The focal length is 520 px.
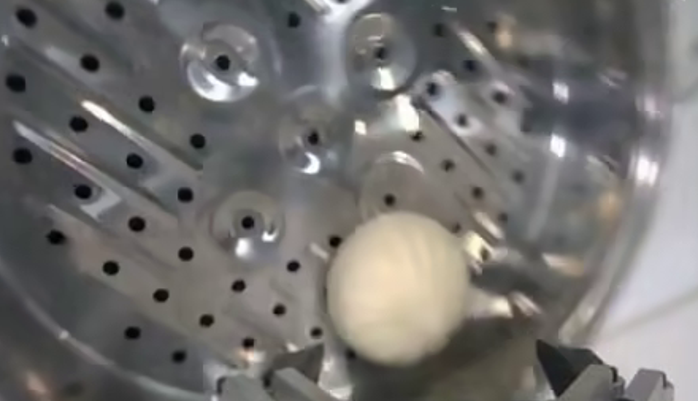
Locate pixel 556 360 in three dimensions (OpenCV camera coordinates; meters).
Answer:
(0.082, 0.063, 0.195)

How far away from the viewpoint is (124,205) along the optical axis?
0.792 ft

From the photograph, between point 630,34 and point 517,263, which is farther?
point 517,263

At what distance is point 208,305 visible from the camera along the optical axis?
264mm

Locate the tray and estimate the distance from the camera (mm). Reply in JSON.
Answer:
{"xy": [137, 171], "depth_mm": 239}

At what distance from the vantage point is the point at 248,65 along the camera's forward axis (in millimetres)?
240

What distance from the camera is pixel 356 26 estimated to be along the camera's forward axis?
25.0 centimetres

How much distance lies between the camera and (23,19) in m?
0.21

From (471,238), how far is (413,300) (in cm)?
6.5

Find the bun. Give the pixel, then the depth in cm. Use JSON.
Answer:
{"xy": [397, 289], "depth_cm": 25.0}

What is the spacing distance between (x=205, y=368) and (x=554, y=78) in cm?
23.9

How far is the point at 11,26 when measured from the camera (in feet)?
0.70

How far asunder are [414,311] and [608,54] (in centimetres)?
15.3

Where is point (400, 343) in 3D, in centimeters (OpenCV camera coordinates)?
(2.6, 7.0, 25.1)

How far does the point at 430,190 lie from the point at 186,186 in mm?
123

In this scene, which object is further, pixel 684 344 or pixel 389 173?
pixel 684 344

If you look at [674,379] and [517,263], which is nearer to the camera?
[517,263]

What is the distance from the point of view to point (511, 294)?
11.28 inches

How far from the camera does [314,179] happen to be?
0.26 meters
